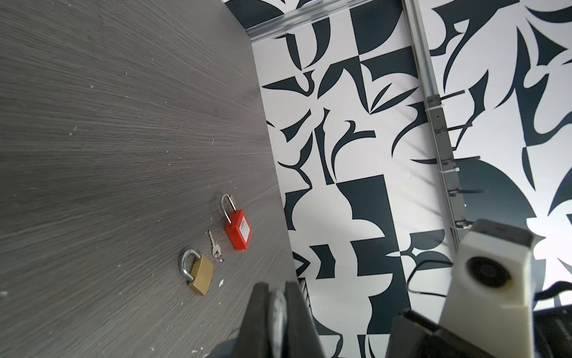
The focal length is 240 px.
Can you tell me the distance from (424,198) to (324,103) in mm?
371

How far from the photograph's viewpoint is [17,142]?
0.449ft

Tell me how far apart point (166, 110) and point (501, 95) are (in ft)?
2.542

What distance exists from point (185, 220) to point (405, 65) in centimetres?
67.4

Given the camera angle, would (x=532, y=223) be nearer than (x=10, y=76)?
No

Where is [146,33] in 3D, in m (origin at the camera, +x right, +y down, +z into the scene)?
(-0.162, -0.157, 0.257)

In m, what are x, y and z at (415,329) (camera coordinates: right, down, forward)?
(0.096, 0.104, 0.191)

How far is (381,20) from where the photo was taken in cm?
65.5

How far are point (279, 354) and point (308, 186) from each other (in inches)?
26.62

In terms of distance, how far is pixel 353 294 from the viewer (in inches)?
29.30

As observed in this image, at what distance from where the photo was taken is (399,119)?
67.0 cm

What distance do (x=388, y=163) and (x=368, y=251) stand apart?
0.246 m

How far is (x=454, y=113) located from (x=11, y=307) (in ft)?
2.673

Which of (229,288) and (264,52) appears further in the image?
(264,52)

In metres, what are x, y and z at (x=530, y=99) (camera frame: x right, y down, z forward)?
(0.600, -0.185, 0.603)

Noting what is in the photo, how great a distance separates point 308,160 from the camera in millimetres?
734

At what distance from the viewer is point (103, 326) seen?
173 millimetres

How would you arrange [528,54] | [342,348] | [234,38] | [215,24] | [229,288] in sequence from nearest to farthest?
[229,288]
[215,24]
[234,38]
[528,54]
[342,348]

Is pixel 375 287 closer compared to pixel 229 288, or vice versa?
pixel 229 288

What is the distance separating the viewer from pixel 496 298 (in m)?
0.158

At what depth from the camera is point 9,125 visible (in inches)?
5.28

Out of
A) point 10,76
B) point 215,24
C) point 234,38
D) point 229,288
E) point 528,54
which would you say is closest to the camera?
point 10,76

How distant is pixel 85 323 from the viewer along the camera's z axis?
0.533 feet
